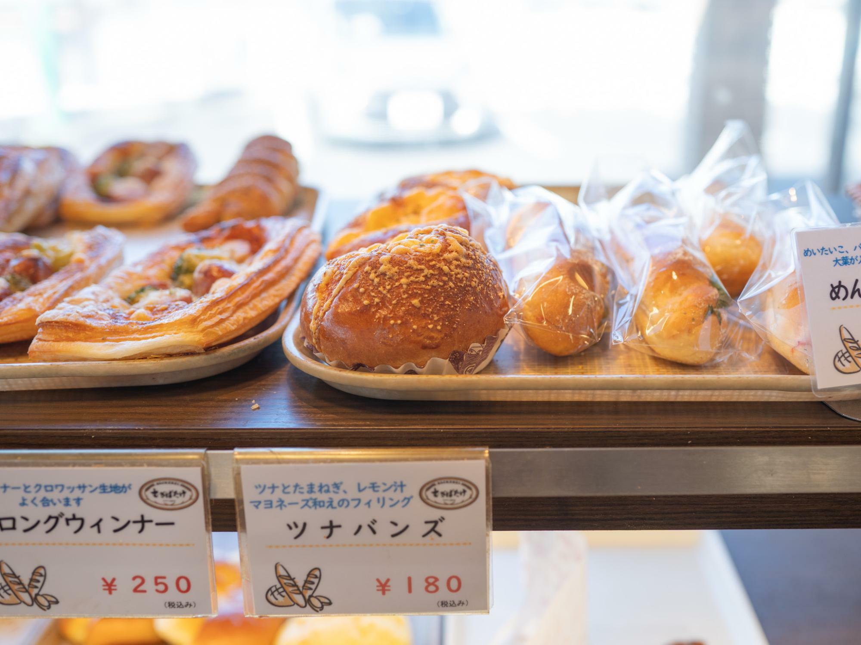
(1) Between the white price card at (363, 531) and the paper cup liner at (435, 364), which object is physically bigger?
Solution: the white price card
(2) I'm curious how long the glazed bread roll at (405, 299) is.
Solution: 9 cm
